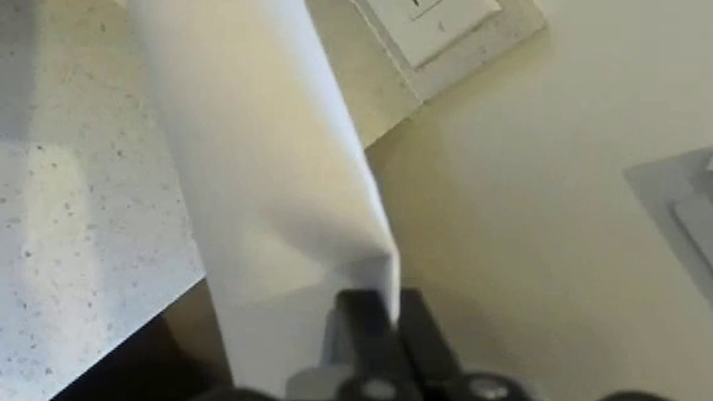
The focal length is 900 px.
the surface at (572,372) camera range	74.1 cm.
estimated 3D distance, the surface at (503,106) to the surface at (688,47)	12.6 cm.
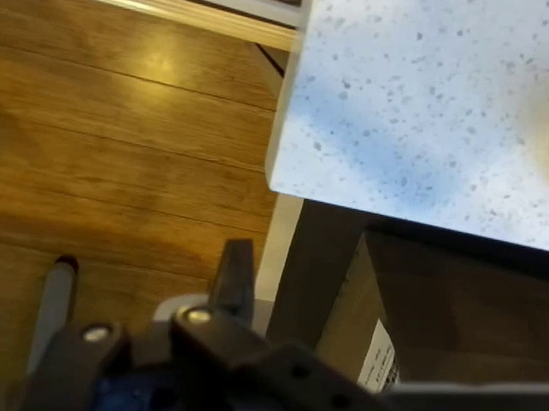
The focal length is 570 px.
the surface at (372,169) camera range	28.0 cm.
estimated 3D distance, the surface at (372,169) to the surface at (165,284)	109.7 cm.
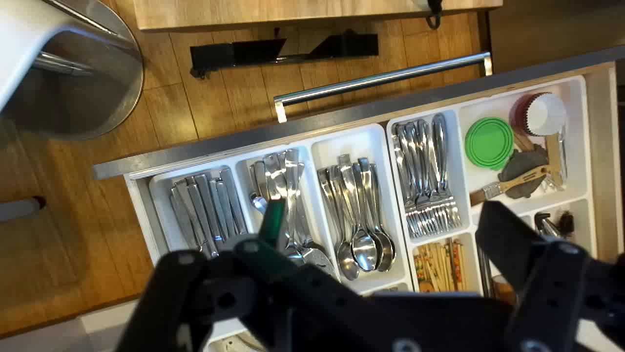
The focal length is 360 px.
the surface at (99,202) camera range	127.4 cm.
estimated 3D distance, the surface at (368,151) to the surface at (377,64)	82.8 cm.
